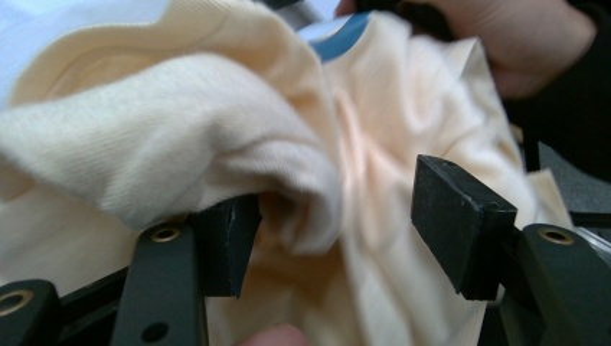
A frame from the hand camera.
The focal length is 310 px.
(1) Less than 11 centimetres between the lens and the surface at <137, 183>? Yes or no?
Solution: Yes.
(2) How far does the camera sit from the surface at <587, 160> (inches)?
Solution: 8.2
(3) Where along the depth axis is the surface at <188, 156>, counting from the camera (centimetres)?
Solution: 6.9
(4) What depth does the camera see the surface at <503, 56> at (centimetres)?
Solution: 17.0
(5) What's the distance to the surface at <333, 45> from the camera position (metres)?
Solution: 0.164
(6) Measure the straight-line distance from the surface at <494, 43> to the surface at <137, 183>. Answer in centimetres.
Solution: 18.4
